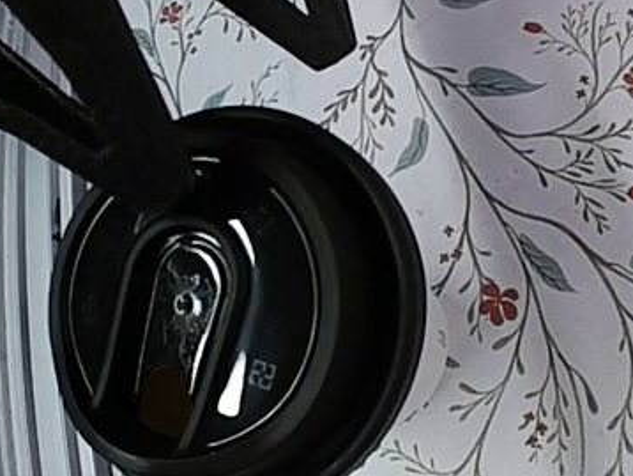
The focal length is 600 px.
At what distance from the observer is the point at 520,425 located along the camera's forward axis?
0.20 metres

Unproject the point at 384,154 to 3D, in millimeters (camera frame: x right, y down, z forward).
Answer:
(28, -34, 245)

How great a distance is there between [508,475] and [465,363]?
44 millimetres

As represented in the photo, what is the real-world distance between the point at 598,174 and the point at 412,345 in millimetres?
139

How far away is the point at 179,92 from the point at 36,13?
0.22 m

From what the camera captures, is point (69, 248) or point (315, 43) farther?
point (315, 43)

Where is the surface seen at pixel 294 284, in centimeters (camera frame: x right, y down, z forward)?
(-0.4, 0.8, 10.7)

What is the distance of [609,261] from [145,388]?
0.17 metres

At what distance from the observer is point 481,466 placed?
0.20 meters

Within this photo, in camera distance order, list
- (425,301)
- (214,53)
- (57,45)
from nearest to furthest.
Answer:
(57,45) < (425,301) < (214,53)

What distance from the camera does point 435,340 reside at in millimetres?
218

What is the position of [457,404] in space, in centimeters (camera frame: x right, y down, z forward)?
(5.1, 6.0, 20.9)

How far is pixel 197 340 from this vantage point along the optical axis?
0.11 meters

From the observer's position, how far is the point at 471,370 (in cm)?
21.0

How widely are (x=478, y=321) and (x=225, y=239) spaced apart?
130 millimetres

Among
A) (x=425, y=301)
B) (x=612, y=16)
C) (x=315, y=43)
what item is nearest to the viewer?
(x=425, y=301)

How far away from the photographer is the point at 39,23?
0.08m

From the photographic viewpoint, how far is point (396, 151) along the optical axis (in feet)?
0.80

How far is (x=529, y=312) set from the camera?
0.21m

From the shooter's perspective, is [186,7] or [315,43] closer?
[315,43]

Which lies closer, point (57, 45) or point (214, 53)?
point (57, 45)

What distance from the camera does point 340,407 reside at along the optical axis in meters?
0.10

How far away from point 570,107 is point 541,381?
0.342 ft
